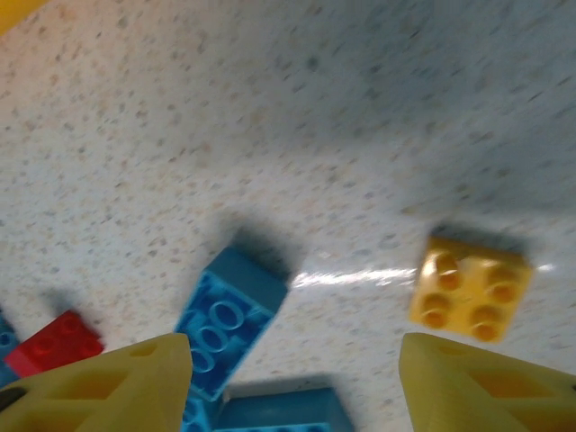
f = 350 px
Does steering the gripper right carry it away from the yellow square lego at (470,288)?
no
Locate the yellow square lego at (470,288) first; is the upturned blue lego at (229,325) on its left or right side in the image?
left
